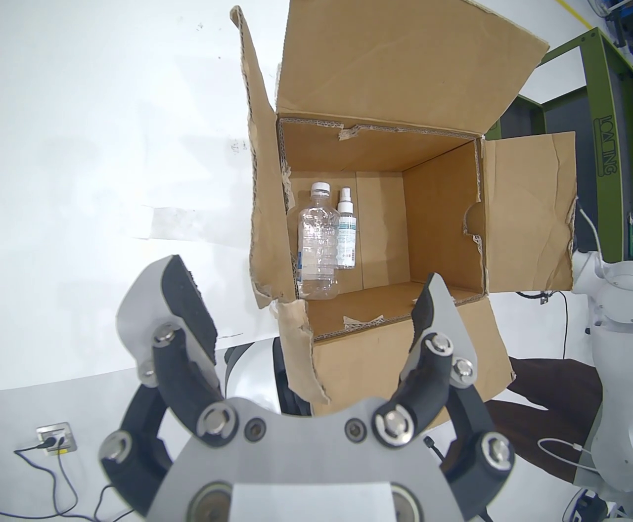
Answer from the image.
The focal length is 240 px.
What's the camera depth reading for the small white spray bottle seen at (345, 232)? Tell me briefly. 38.6 centimeters or so.
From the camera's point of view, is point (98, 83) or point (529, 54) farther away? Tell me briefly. That would be point (98, 83).
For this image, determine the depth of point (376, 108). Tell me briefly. It's roughly 25.5 centimeters from the lens.
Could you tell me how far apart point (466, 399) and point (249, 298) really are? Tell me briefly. Around 34.2 centimeters, point to point.
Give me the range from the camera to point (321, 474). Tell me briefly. That's 4.9 centimeters.
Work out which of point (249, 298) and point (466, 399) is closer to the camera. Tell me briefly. The closer one is point (466, 399).
